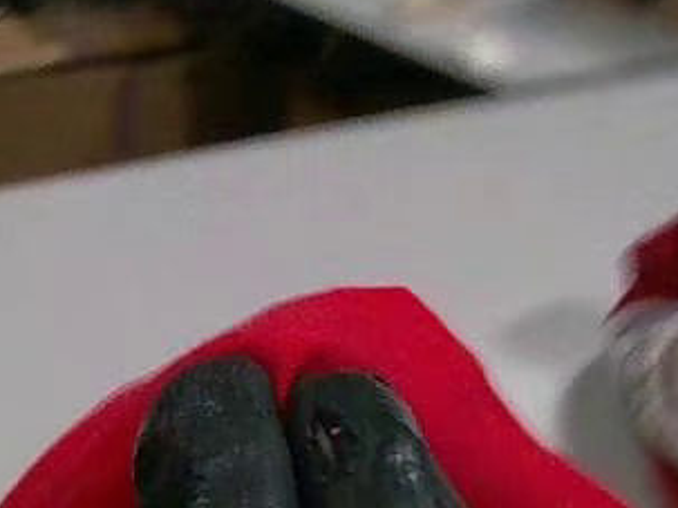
[request] Let me know the depth of pixel (578, 475). (Unit: cm) Use a full sentence.
[reply] Relative to the camera, pixel (578, 475) sits at a depth of 12.2 centimeters.
[request] Pixel (632, 410) to pixel (520, 500), how far, in cm? Use a full sentence.
[reply] The Euclidean distance from pixel (632, 410) to pixel (520, 500) measures 38.6 centimeters.
[request] Determine the distance from pixel (146, 457) to pixel (162, 401). (Unit: cm) Use a full sentence.
[reply] Measured in 3D, the distance from pixel (146, 457) to pixel (162, 401) is 0.8 centimeters.
[request] camera to pixel (432, 321) distance pls
(Unit: cm) Use a full sentence.
[reply] In camera coordinates, pixel (432, 321) has a depth of 12.6 centimeters.
[request] As seen in the photo, which lies farther from the camera: pixel (421, 394) or pixel (632, 410)? Use a full sentence.
[reply] As for pixel (421, 394) and pixel (632, 410), the farther away is pixel (632, 410).
[request] Distance of pixel (520, 500) from the lens, in cm? Use a full sentence.
[reply] The range from the camera to pixel (520, 500) is 11.3 centimeters.
[request] Estimate how far from the lens pixel (146, 457) is. (Unit: cm) Use a full sentence.
[reply] Pixel (146, 457) has a depth from the camera of 7.4 centimeters.
